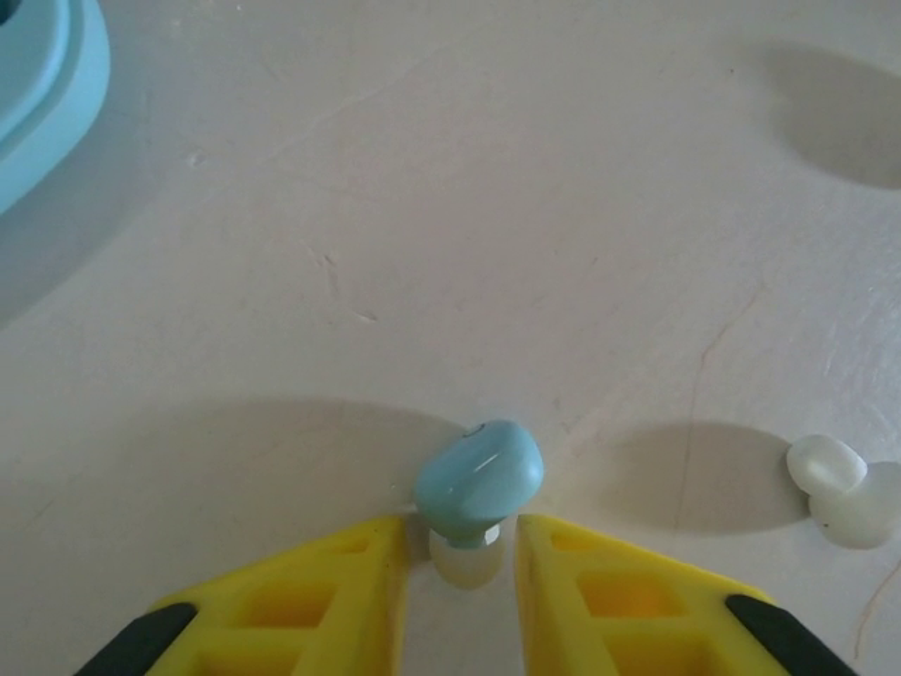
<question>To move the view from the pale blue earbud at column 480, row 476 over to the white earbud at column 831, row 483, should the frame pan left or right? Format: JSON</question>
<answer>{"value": "right"}</answer>
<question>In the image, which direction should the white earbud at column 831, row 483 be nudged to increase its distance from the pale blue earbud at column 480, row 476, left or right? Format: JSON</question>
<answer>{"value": "right"}</answer>
